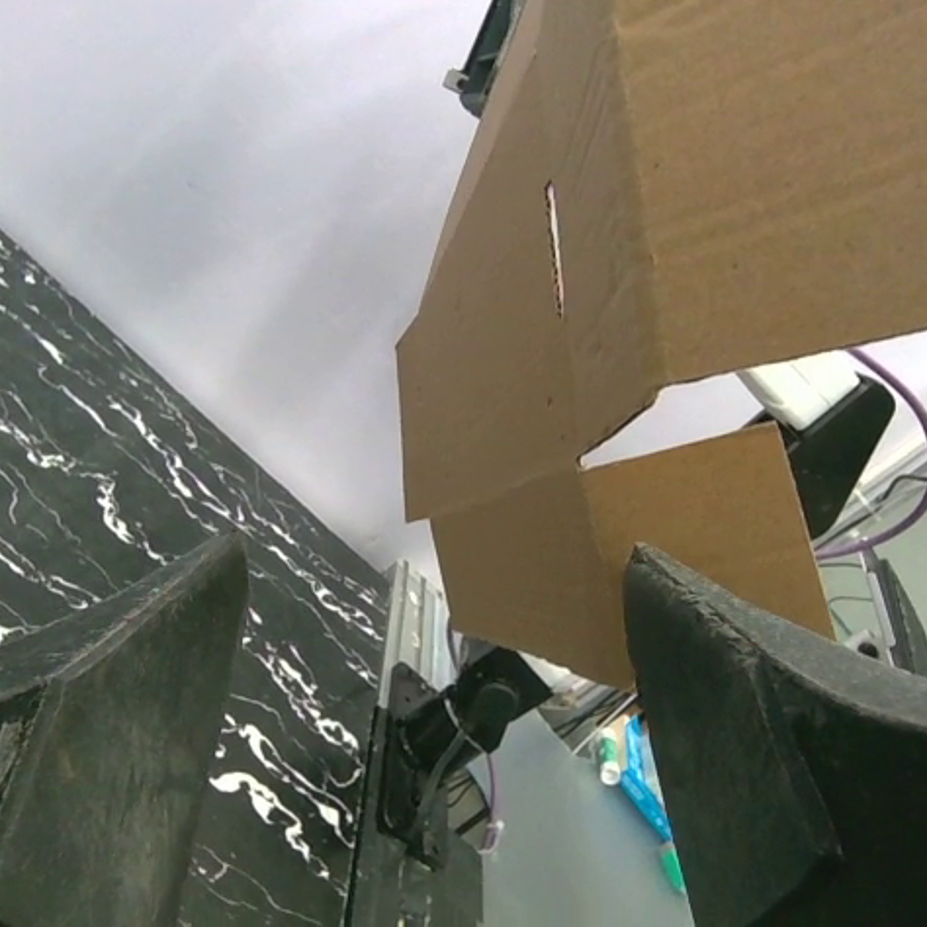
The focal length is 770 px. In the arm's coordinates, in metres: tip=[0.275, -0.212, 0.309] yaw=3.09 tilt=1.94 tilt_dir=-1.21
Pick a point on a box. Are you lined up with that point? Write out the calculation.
Box: at (716, 182)
Going straight down, the gripper lands: left of the picture
Offset right in the picture: about -0.019 m (measured parallel to the ground, though from here the point appears right of the landing spot)
Offset up in the picture: about -0.013 m
Picture right, in the arm's axes = (cos(yaw), sin(yaw)) = (cos(3.09), sin(3.09)) = (-0.999, 0.052)
Picture up, in the arm's axes = (-sin(yaw), cos(yaw)) = (-0.052, -0.999)
Move = offset right * picture right + offset up * picture up = -0.019 * (-0.999, 0.052) + (-0.013) * (-0.052, -0.999) = (0.020, 0.012) m
Goal = tip + move = (0.275, -0.212) + (0.020, 0.012) = (0.295, -0.200) m
Length of the move = sqrt(0.020^2 + 0.012^2) = 0.023 m
Lined up (within 0.02 m)? 0.023 >= 0.02, so no
